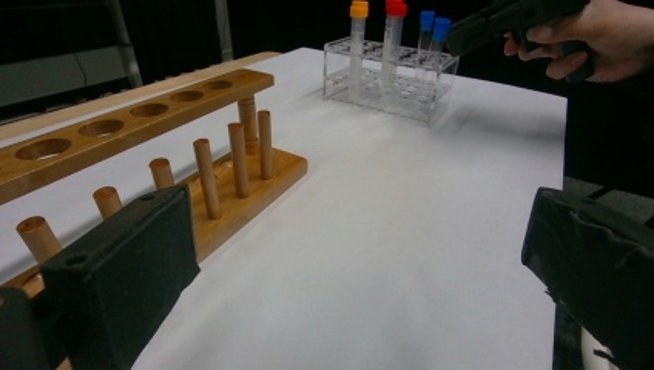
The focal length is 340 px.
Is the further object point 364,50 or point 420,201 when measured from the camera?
point 364,50

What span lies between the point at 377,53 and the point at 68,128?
34.5 centimetres

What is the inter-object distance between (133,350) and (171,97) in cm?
20.3

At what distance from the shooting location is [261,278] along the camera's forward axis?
0.210 meters

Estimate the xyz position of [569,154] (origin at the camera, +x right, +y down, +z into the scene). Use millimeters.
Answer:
(853, -108, 1167)

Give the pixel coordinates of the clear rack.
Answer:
(391,85)

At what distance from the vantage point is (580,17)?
0.306 meters

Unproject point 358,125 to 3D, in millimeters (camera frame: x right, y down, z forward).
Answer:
(38, -72, 404)

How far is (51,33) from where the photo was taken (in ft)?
5.460

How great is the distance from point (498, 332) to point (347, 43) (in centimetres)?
38.4

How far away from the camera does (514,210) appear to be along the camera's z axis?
0.275 meters

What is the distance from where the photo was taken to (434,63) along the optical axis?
0.383 m

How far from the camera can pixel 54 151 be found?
0.171 metres

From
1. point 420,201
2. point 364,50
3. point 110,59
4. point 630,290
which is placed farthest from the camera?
point 110,59

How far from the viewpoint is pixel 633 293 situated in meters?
0.059

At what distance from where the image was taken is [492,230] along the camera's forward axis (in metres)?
0.254

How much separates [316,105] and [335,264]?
282 millimetres

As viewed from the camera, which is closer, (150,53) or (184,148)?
(184,148)

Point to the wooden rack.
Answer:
(232, 162)
